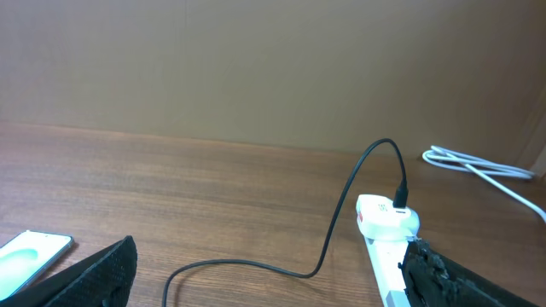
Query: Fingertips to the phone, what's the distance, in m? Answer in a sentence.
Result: It measures 0.350 meters.
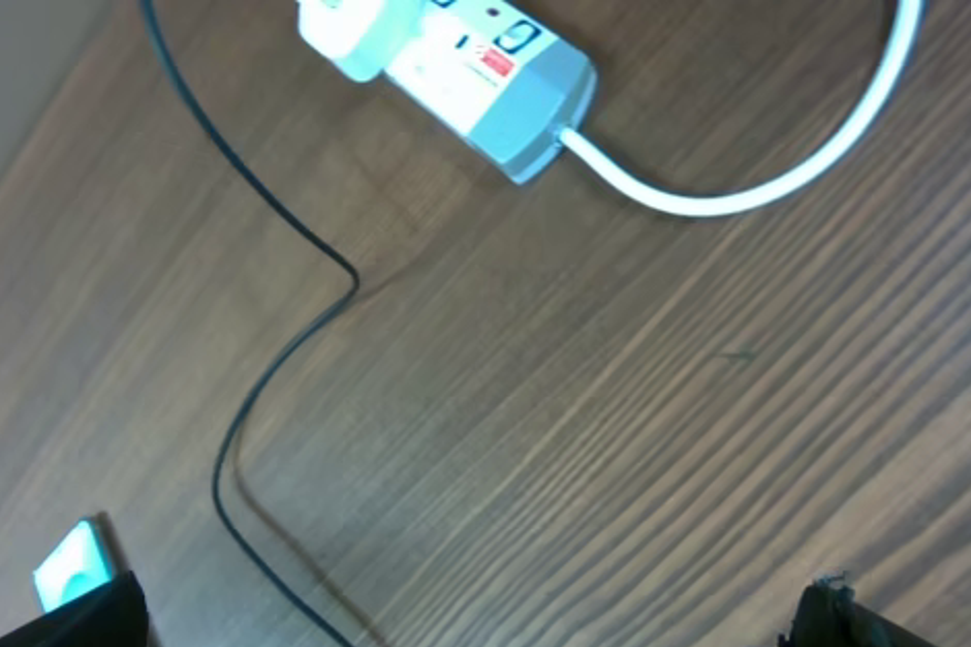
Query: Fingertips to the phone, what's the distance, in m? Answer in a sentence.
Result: It measures 0.430 meters.
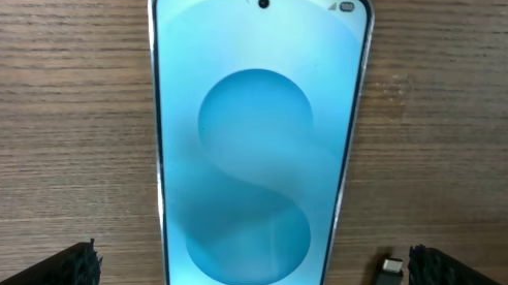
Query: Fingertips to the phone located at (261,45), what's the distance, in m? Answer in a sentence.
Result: It measures 0.067 meters.
